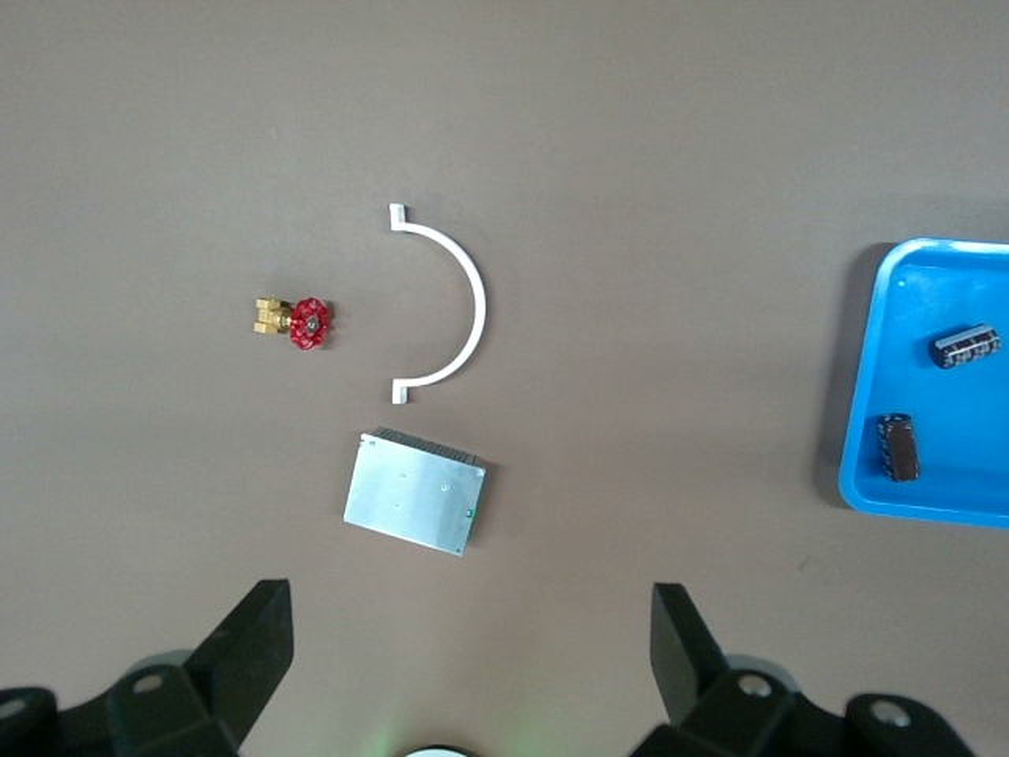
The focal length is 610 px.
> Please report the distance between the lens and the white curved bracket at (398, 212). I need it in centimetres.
59 centimetres.
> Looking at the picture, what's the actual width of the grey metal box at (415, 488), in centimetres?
13 centimetres.
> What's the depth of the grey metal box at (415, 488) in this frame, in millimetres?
619 millimetres.
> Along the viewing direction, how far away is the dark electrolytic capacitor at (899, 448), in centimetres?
58 centimetres.
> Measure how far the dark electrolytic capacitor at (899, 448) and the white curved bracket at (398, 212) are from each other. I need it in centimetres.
53 centimetres.
